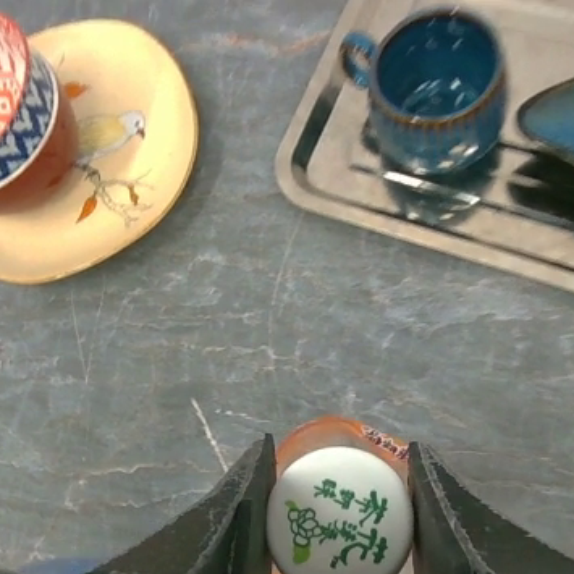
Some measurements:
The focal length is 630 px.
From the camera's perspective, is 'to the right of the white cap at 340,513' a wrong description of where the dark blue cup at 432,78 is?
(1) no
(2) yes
1
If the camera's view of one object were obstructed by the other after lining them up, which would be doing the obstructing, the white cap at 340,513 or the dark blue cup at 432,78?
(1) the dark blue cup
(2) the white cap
2
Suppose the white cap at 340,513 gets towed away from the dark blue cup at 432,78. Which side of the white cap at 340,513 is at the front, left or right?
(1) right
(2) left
2
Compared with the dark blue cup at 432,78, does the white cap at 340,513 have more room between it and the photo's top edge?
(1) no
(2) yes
2
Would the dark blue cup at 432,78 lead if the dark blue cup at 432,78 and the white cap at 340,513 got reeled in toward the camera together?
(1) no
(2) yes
1
